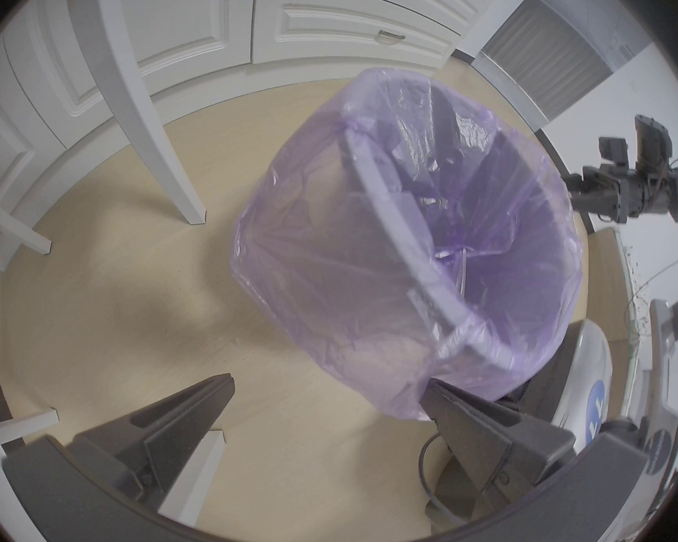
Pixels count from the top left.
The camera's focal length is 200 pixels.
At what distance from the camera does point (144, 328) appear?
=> 206 mm
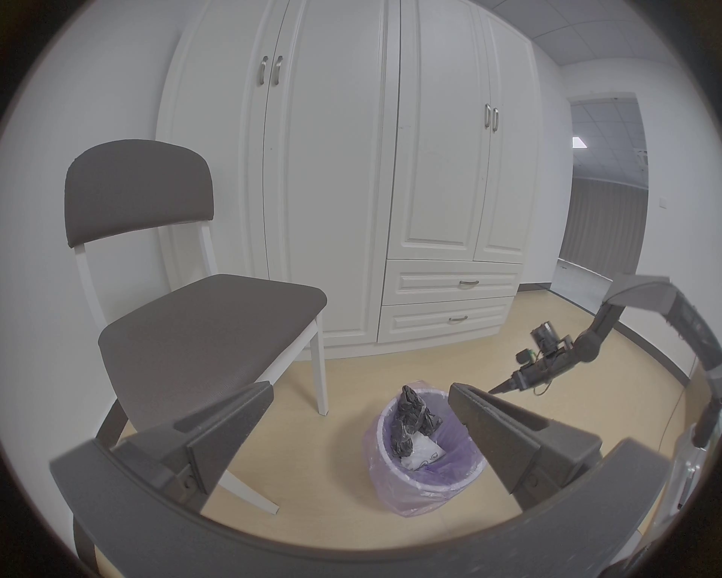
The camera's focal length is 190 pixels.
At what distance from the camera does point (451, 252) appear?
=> 718 mm
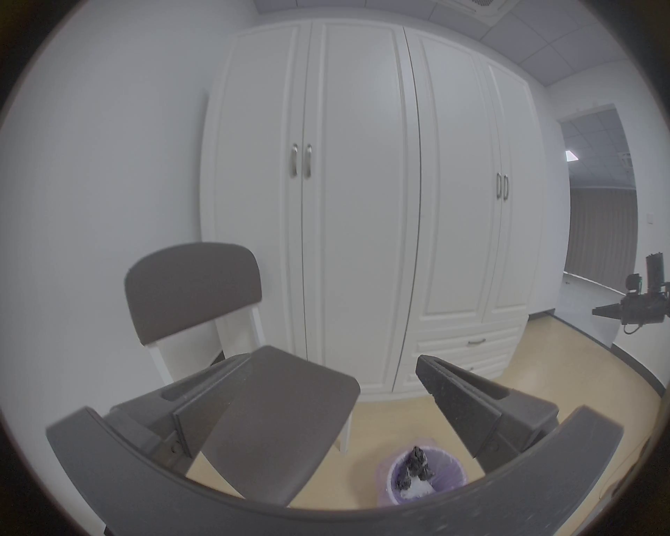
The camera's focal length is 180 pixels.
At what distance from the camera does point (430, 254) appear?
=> 606 mm
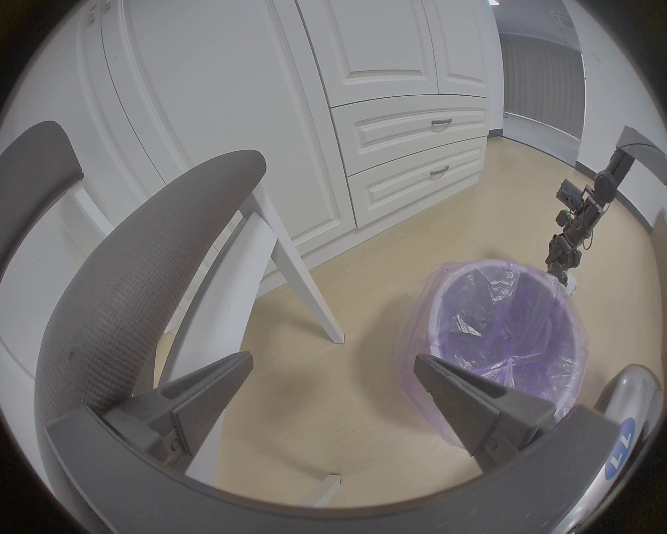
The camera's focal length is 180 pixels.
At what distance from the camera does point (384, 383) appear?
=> 350 mm
